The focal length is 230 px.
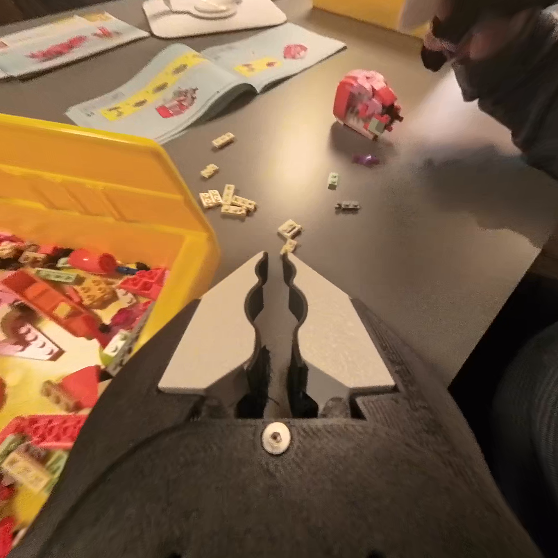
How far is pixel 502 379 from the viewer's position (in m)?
0.21

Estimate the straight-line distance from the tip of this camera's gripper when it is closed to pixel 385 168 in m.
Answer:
0.18

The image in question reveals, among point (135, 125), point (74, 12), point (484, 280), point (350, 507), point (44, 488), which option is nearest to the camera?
point (350, 507)

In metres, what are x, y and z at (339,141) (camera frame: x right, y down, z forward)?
(0.068, -0.156, 0.265)

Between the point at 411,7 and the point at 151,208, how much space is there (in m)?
0.25

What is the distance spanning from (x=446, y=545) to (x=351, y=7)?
64.0 cm

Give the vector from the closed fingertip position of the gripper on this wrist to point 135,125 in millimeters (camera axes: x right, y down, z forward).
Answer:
(-163, -159, 113)

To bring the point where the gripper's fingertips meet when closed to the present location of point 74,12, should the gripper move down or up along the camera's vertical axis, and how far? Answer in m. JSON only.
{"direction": "up", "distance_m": 0.441}

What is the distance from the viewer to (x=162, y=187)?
11.6 cm

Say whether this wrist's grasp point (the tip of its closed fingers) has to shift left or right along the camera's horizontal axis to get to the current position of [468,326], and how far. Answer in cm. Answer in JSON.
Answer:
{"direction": "right", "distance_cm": 13.9}

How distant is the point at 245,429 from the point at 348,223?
0.20m

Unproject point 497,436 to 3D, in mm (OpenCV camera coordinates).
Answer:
(177, 127, 189)

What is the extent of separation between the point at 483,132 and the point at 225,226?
0.32 m

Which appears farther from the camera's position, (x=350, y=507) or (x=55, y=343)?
(x=55, y=343)

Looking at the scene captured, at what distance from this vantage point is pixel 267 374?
0.15 m

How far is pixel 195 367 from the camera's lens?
69 millimetres

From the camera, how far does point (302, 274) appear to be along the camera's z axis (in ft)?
0.37

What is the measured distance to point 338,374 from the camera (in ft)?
0.22

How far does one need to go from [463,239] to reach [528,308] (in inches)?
5.94

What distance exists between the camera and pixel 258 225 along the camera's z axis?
0.685 feet

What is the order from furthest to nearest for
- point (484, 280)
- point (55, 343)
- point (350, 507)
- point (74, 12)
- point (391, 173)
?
point (74, 12)
point (391, 173)
point (484, 280)
point (55, 343)
point (350, 507)

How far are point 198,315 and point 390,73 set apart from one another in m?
0.44

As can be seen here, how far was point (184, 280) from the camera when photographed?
0.418ft

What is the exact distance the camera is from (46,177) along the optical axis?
0.398 feet

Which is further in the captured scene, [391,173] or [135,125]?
[135,125]

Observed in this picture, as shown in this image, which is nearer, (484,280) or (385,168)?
(484,280)

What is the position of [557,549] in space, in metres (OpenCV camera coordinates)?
(0.172, 0.167, 0.145)
